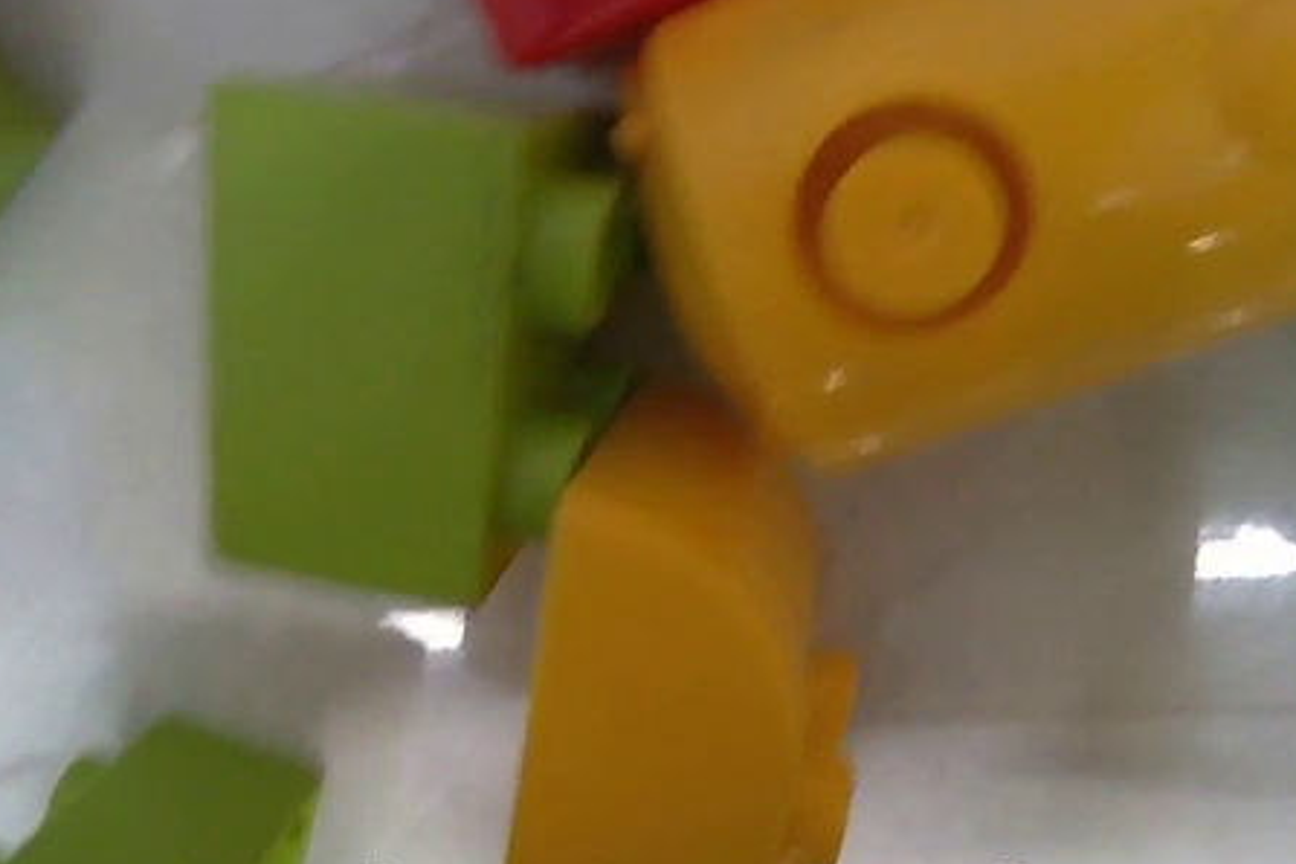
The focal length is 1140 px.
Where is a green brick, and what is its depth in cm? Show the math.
Position in the image: (416, 262)
Endpoints: (417, 595), (424, 105)
Span in the image = sqrt((424 - 417)^2 + (595 - 105)^2) = 490 px
Physical span: about 3.1 cm
Depth = focal length * physical span / span in the image = 1140 * 3.1 / 490 = 7.2 cm
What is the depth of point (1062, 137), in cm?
6.1
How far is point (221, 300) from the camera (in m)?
0.07
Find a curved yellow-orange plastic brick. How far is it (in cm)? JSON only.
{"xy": [1184, 79], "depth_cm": 5.9}
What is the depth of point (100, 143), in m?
0.10
